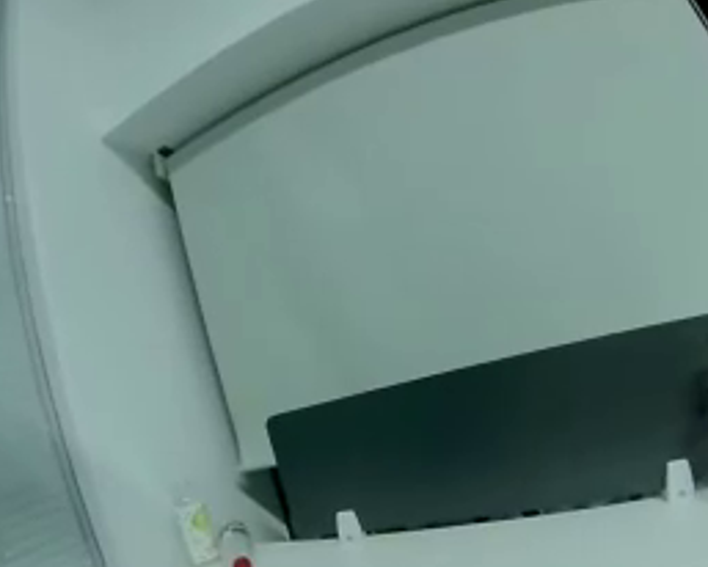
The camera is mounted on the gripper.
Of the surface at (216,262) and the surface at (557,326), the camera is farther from the surface at (216,262).
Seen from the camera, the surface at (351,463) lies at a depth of 64.1 cm.
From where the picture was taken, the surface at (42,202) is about 71.8 cm away.
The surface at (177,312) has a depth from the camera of 95.3 cm.
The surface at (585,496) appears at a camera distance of 52.8 cm.
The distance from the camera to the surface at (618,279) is 73.1 cm.
